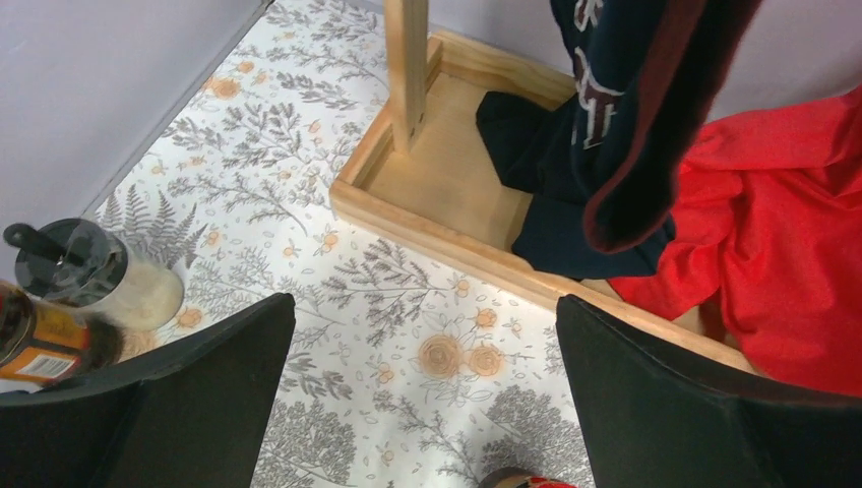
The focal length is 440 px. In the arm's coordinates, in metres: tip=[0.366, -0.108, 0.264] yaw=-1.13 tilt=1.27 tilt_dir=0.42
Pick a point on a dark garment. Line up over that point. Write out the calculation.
Dark garment: at (588, 155)
Where the gripper would land: (411, 382)
Offset right in the picture ≈ 0.094 m
Offset up in the picture ≈ 0.105 m
Picture right, in the arm's axes = (cos(yaw), sin(yaw)) = (cos(-1.13), sin(-1.13)) = (0.427, -0.904)
Picture up, in the arm's axes = (-sin(yaw), cos(yaw)) = (0.904, 0.427)
Move = offset right × picture right + offset up × picture up = 0.094 × (0.427, -0.904) + 0.105 × (0.904, 0.427) = (0.135, -0.040) m
Goal = tip + move = (0.366, -0.108) + (0.135, -0.040) = (0.501, -0.148) m
Length of the move = √(0.135² + (-0.040)²) = 0.141 m
Already lined up (within 0.02 m)? 0.141 ≥ 0.02, so no
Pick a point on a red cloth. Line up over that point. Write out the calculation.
Red cloth: at (764, 251)
Where the gripper would land: (411, 382)
Offset right in the picture ≈ 0.309 m
Offset up in the picture ≈ 0.106 m
Picture right, in the arm's axes = (cos(yaw), sin(yaw)) = (cos(-1.13), sin(-1.13)) = (0.427, -0.904)
Picture up, in the arm's axes = (-sin(yaw), cos(yaw)) = (0.904, 0.427)
Move = offset right × picture right + offset up × picture up = 0.309 × (0.427, -0.904) + 0.106 × (0.904, 0.427) = (0.228, -0.234) m
Goal = tip + move = (0.366, -0.108) + (0.228, -0.234) = (0.594, -0.342) m
Length of the move = √(0.228² + (-0.234)²) = 0.327 m
Already lined up (within 0.02 m)? 0.327 ≥ 0.02, so no
